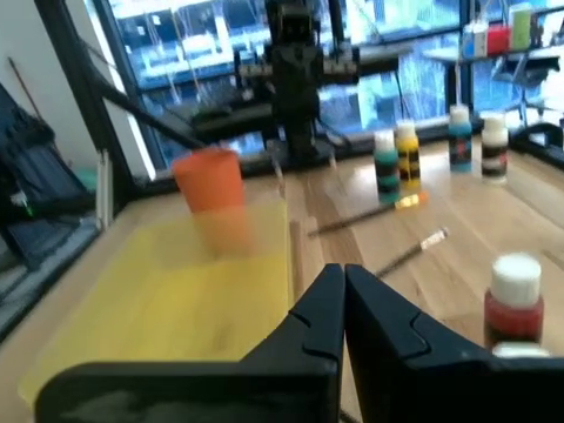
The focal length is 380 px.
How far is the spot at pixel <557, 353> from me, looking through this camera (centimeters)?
27.0 centimeters
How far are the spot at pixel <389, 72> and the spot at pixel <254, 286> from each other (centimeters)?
97.1 centimeters
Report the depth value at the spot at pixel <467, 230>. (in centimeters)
44.5 centimeters
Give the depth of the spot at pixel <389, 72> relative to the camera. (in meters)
1.168 meters
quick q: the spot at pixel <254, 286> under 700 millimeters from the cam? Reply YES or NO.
YES
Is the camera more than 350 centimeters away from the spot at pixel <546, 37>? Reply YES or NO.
NO
